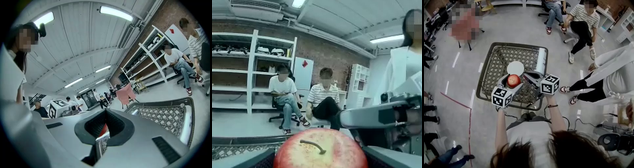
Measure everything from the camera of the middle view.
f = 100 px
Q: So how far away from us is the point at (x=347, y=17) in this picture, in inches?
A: Around 106.2 inches
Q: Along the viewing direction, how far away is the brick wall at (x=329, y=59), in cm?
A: Around 387.4 centimeters
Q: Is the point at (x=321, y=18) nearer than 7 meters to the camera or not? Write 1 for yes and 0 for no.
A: 1
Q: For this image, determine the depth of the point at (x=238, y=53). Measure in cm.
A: Around 197.1 centimeters
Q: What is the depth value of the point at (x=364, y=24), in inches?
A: Around 110.9 inches
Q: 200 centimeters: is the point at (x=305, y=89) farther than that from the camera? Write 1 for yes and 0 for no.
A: 1
